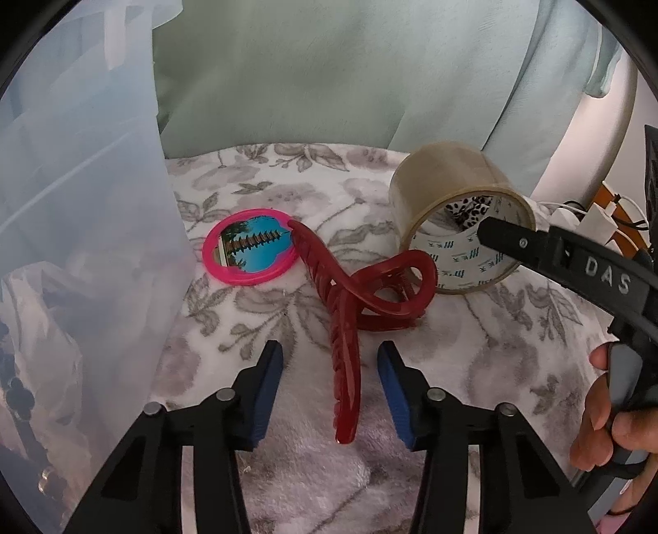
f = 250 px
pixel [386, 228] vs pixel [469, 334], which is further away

pixel [386, 228]

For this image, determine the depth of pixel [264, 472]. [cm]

8.9 centimetres

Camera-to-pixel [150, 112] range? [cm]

6.8 centimetres

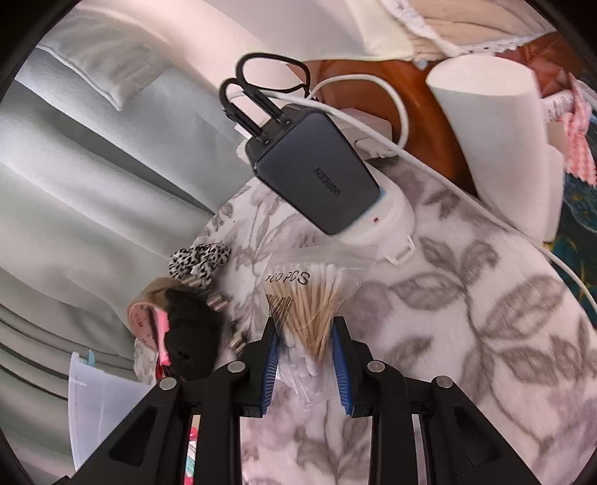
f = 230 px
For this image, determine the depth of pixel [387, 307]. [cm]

12.4 centimetres

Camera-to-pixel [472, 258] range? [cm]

10.0 centimetres

